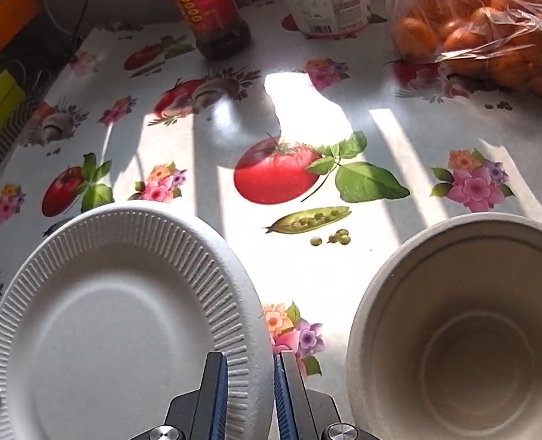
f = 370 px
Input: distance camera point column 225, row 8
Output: 0.357 meters.
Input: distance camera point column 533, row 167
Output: 0.214 meters.
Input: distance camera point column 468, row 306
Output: 0.170 meters.
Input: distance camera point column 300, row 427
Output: 0.078 meters.
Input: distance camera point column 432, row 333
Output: 0.172 meters.
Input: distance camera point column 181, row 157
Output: 0.319 meters.
